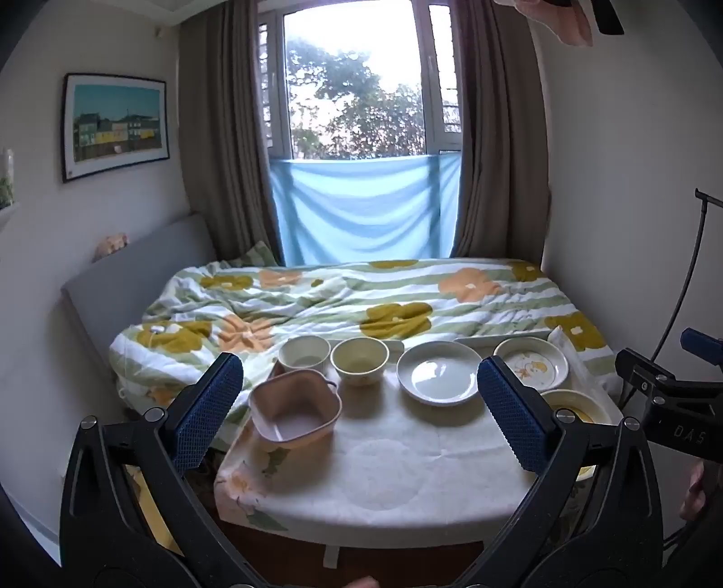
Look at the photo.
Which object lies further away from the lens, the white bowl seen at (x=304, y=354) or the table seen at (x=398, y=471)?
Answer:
the white bowl
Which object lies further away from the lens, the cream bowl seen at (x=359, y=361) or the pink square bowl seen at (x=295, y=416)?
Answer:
the cream bowl
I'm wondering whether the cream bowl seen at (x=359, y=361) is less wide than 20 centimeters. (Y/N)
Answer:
Y
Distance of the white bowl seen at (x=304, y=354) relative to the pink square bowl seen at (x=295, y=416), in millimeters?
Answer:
roughly 161 millimeters
